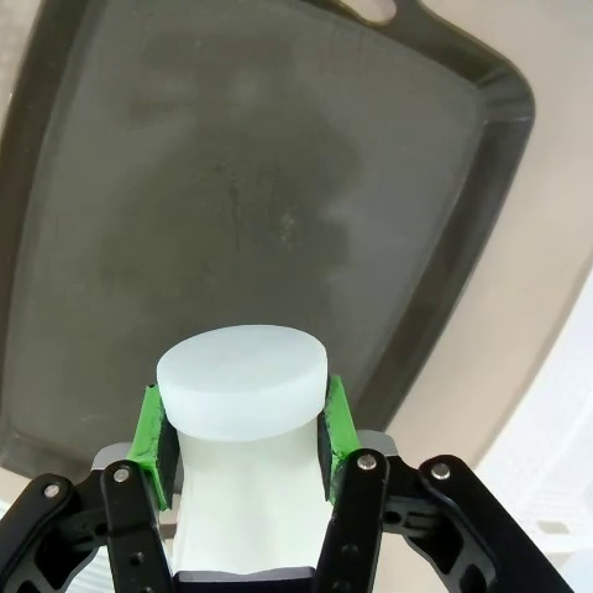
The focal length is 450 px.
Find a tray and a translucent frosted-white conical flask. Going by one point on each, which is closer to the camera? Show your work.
Tray: at (294, 163), depth ~ 24.5 cm
Translucent frosted-white conical flask: at (242, 389), depth ~ 11.8 cm
Comparison: 11.8 < 24.5
Closer to the camera: translucent frosted-white conical flask
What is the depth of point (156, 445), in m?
0.116
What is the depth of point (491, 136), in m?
0.230
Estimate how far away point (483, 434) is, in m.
0.329
